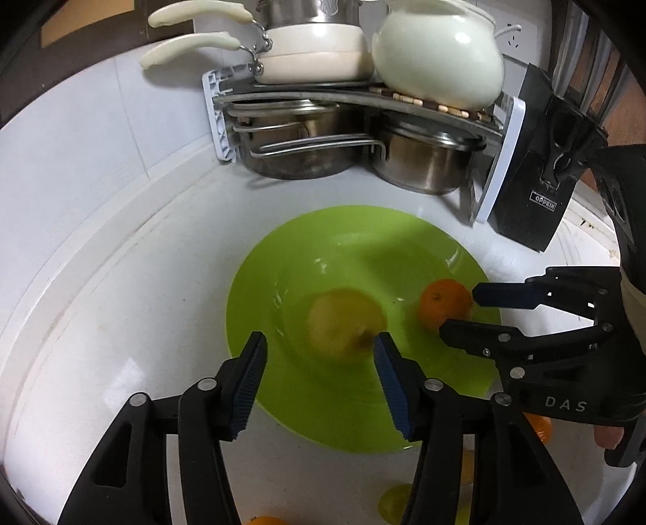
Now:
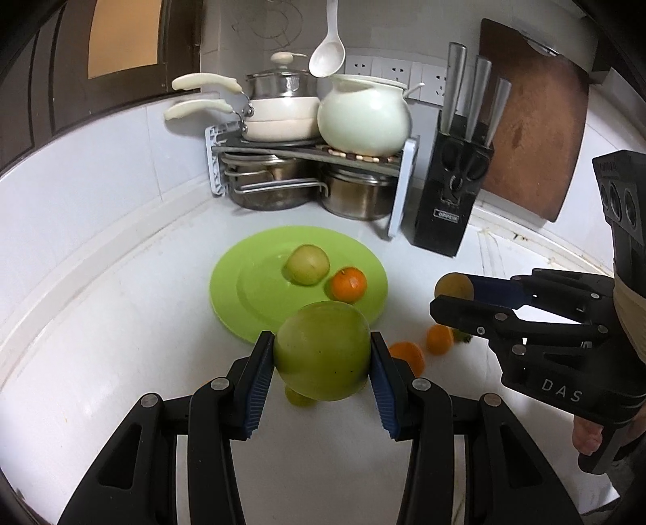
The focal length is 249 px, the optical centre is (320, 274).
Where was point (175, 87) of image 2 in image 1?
[153, 24]
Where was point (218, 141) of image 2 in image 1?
[222, 91]
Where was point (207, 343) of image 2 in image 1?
hidden
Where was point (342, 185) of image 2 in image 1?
[404, 144]
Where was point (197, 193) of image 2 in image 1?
[197, 161]
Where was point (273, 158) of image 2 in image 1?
[305, 105]
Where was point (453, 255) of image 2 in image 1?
[541, 250]
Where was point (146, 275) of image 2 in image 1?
[131, 295]
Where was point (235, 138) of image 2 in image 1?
[246, 84]
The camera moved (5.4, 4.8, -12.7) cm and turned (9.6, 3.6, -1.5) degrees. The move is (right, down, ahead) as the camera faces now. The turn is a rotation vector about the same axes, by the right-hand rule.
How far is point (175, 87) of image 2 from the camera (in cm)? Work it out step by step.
Same point in image 1: (153, 24)
Lens distortion: too large to triangulate
Depth ≈ 27.3 cm
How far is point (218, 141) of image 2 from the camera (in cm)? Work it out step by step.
Same point in image 1: (222, 91)
Lens distortion: too large to triangulate
Depth ≈ 43.2 cm
